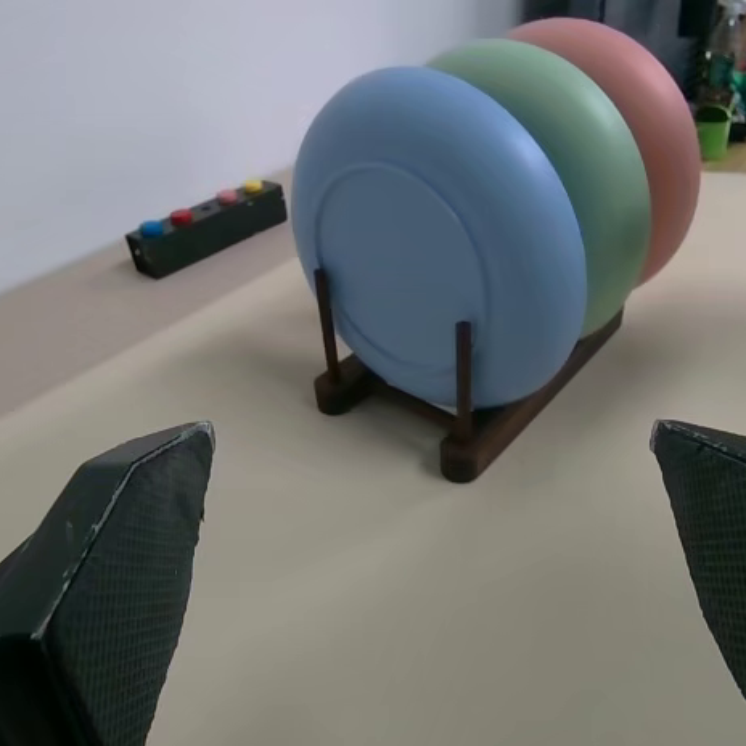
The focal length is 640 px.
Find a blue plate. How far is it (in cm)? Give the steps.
Location: (433, 213)
Endpoints: (350, 82), (527, 394)
Span in the image = √((527 - 350)² + (394 - 82)²) = 359 px
Real span ≈ 17.4 cm
Distance from the camera = focal length · real span / span in the image = 640 · 17.4 / 359 = 31.0 cm
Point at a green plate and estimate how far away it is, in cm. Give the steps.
Location: (561, 108)
Endpoints: (496, 41), (635, 282)
Span in the image = √((635 - 496)² + (282 - 41)²) = 278 px
Real span ≈ 15.0 cm
Distance from the camera = focal length · real span / span in the image = 640 · 15.0 / 278 = 34.5 cm
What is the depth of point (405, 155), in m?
0.281
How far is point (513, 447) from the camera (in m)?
0.370
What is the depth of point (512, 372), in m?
0.317
